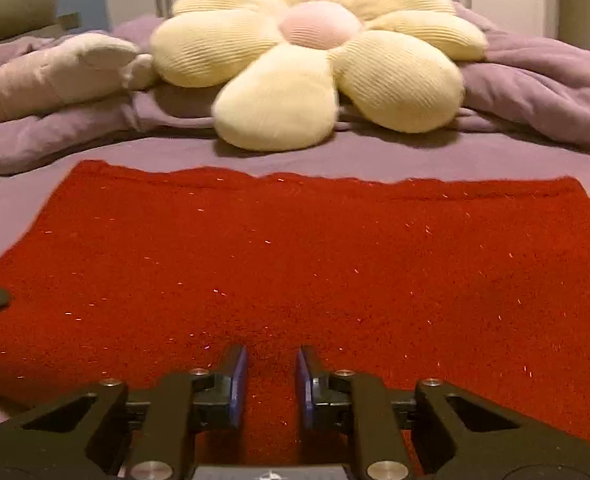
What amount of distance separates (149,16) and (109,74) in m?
0.24

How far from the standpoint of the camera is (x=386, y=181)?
0.41 m

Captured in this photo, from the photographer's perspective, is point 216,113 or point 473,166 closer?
point 473,166

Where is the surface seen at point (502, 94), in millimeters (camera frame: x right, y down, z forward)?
(294, -207, 483)

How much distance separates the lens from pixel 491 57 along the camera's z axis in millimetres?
538

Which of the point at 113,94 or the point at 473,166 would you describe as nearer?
the point at 473,166

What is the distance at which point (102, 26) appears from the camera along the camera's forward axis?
197.8cm

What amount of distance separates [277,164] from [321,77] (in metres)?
0.16

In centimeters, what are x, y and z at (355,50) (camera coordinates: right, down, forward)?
(8.7, -26.4, 50.8)

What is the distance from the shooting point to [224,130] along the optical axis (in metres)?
0.50

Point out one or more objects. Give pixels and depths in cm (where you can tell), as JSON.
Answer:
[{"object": "bunched purple duvet", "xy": [587, 95], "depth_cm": 44.1}, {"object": "red knitted garment", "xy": [318, 262]}, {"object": "yellow flower-shaped cushion", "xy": [318, 53], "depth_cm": 53.8}, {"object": "purple bed cover", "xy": [425, 154], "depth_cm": 45.9}, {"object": "pale plush toy", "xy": [23, 79], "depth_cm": 55.3}]

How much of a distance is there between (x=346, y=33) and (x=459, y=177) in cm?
32.3

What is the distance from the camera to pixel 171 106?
56.4 cm

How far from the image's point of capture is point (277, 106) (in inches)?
19.06

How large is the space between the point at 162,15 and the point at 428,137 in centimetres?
208.1

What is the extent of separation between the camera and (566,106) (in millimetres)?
444

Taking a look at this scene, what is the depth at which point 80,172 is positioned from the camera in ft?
1.18

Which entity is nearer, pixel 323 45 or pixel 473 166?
pixel 473 166
